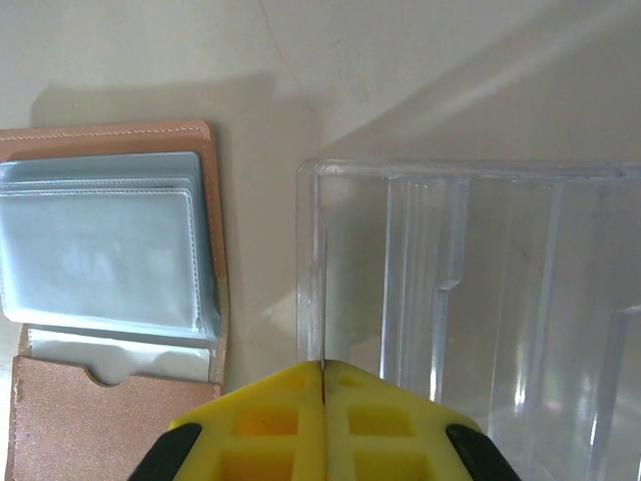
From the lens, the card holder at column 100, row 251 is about 0.15m away.
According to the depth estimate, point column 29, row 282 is 0.16m from the camera.
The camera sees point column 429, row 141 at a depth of 0.13m.
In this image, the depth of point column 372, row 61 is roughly 0.13m.
